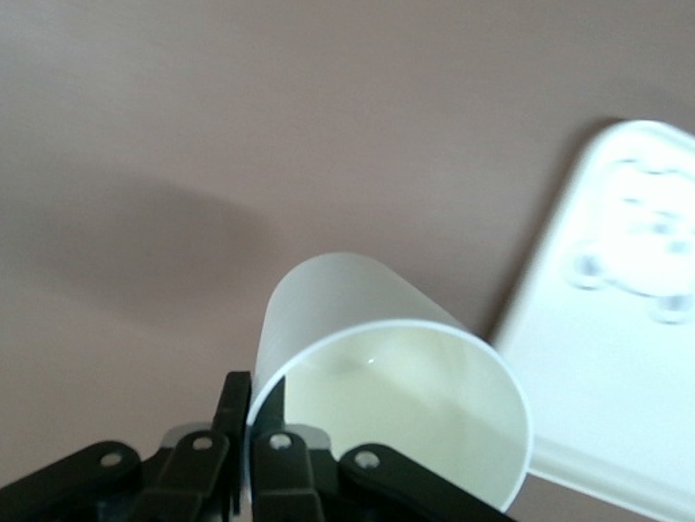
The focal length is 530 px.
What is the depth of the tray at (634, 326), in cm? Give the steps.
Real span ≈ 23.2 cm
Edge pixels: (605, 131), (605, 499)
Apparent span = 499 − 131 = 368 px
Distance = focal length × real span / apparent span = 530 × 23.2 / 368 = 33.4 cm
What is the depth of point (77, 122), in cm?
28.7
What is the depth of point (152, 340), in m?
0.307
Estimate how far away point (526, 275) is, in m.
0.313
